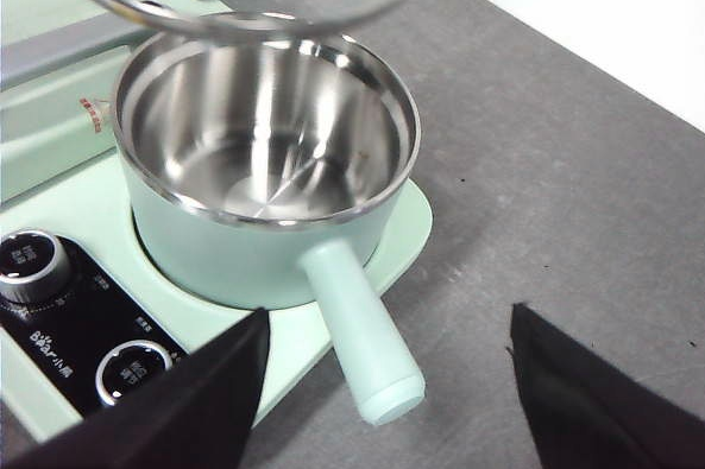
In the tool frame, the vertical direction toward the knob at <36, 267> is down.
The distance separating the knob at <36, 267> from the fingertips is 227 mm.
